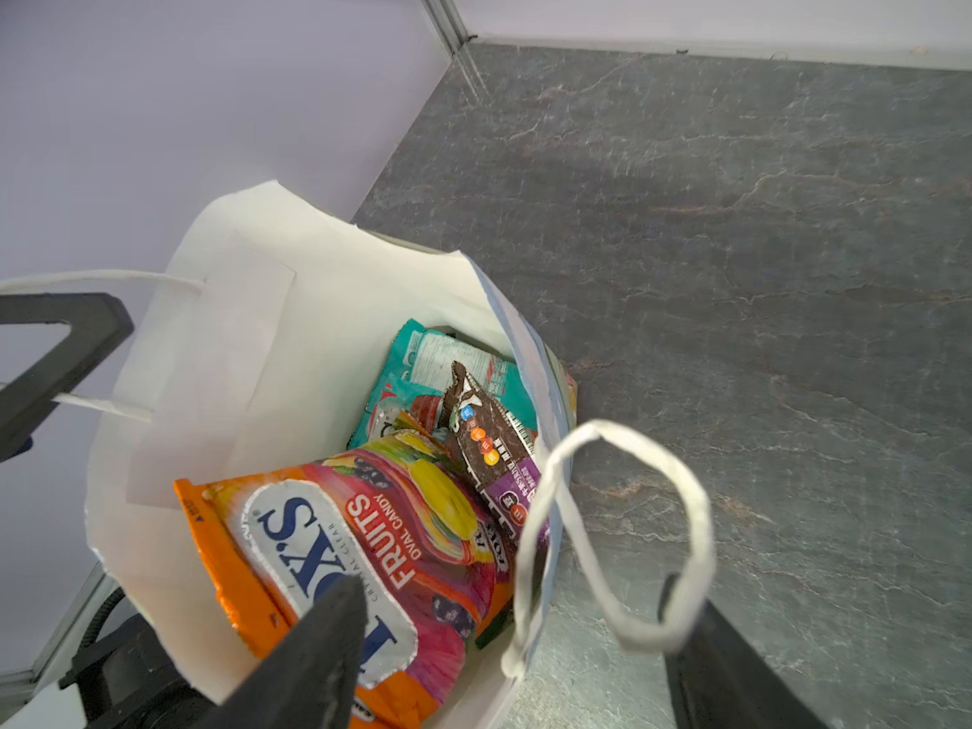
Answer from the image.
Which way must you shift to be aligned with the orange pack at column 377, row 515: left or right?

left

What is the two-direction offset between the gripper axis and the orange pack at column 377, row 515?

left 6.2 cm, then down 6.5 cm

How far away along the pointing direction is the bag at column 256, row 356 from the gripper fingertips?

around 14.6 cm

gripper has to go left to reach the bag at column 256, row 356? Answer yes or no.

yes

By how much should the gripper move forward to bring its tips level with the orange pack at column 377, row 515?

around 8.8 cm

